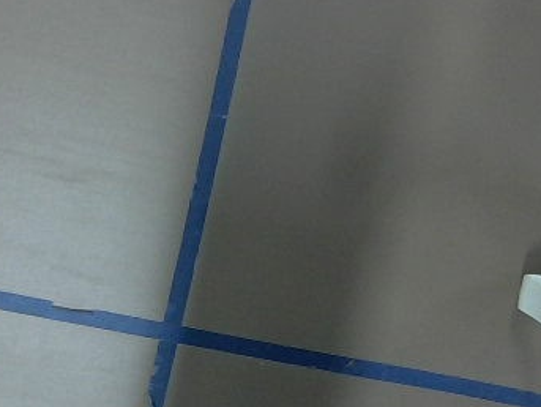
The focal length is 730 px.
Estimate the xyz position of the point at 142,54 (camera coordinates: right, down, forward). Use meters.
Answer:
(-0.065, -0.076, 0.373)

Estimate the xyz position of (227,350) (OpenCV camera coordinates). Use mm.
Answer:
(-23, 80, 403)

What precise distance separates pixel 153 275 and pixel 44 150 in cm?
8.5

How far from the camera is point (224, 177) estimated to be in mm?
386

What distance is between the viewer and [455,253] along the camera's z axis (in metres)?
0.400

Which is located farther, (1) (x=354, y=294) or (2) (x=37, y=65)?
(1) (x=354, y=294)

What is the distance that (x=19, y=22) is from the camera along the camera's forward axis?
36.8 centimetres

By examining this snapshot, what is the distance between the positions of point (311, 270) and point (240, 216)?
49 millimetres

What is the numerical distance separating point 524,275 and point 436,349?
6.5 centimetres

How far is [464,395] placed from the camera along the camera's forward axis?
0.415 metres

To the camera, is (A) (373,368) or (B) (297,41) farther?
(A) (373,368)

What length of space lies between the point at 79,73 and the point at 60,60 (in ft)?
0.036

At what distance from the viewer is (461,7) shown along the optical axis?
0.377 meters

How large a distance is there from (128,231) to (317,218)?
0.327 ft

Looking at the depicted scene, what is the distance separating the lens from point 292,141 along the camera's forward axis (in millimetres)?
385

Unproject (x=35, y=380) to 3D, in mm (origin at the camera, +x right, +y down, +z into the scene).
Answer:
(-124, 94, 400)

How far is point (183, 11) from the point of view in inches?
14.59

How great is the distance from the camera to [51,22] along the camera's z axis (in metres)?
0.368

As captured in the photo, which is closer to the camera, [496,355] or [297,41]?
[297,41]

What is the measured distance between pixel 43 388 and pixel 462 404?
23.1 cm

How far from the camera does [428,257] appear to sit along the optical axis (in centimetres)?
40.0
